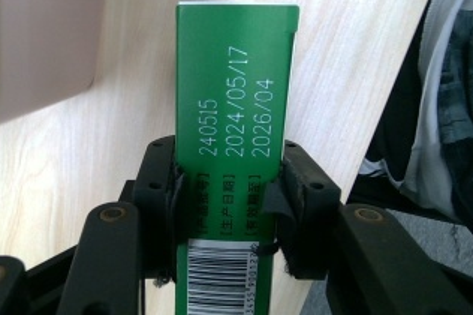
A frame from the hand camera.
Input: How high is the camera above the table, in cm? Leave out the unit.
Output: 23
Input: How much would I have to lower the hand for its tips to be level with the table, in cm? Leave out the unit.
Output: 13
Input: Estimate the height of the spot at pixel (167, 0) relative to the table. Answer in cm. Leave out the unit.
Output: 0
